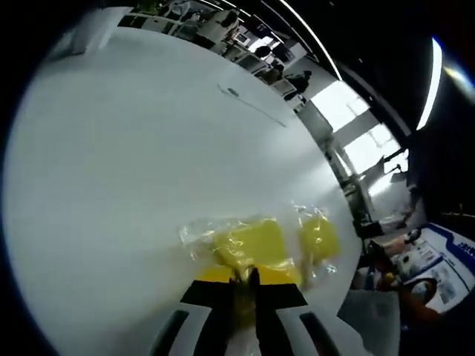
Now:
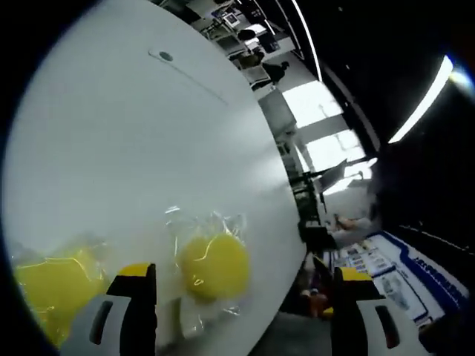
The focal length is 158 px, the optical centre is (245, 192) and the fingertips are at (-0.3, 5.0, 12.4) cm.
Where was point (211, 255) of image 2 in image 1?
[321, 228]
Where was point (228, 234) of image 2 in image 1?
[324, 218]
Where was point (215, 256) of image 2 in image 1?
[323, 229]
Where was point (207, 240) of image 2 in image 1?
[316, 219]
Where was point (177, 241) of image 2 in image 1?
[300, 220]
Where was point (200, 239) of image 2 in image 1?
[313, 218]
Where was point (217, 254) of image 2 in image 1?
[324, 228]
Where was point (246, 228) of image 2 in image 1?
[329, 216]
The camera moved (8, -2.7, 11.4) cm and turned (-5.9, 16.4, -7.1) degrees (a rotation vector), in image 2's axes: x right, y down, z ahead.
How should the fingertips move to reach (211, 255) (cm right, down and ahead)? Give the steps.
In image 1: (321, 228)
Lens distortion: too large to triangulate
Depth by eye ~ 14.4 cm
Right of the camera ~ -3.3 cm
Down from the camera ~ 6.2 cm
Offset = (right, down, depth) - fingertips = (-3.3, 6.2, 14.4) - (-0.3, 5.0, 12.4) = (-3.0, 1.2, 2.0) cm
Between the fingers? no
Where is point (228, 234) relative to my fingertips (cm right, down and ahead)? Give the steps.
In image 1: (324, 218)
Lens distortion: too large to triangulate
Depth by eye ~ 17.6 cm
Right of the camera ~ -2.0 cm
Down from the camera ~ 4.9 cm
Offset = (right, down, depth) - fingertips = (-2.0, 4.9, 17.6) - (-0.3, 5.0, 12.4) = (-1.7, -0.1, 5.2) cm
Between the fingers? no
